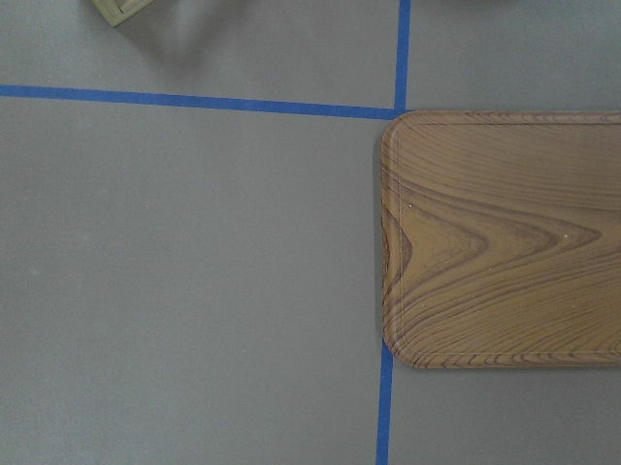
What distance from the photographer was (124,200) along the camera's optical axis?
39.2 cm

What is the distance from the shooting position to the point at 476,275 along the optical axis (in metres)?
0.38

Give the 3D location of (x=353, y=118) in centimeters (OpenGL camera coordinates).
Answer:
(3.8, 10.3, -39.8)

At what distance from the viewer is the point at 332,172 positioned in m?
0.40

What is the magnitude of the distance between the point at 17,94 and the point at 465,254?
1.359ft

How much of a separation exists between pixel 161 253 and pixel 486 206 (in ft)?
0.92

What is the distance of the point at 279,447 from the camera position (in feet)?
1.25

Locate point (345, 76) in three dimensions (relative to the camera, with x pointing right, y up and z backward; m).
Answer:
(0.031, 0.141, -0.400)

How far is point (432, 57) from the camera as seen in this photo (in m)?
0.40

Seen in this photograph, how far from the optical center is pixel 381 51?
0.40 meters

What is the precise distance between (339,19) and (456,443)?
0.38m

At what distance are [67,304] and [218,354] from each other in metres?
0.14

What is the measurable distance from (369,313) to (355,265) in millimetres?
42

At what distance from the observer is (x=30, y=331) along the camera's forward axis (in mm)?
385

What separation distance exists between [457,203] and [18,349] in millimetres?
394

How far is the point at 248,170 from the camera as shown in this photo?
0.40 m

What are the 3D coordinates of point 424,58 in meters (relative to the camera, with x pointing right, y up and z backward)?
(0.101, 0.157, -0.402)

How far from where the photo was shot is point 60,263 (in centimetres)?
38.8
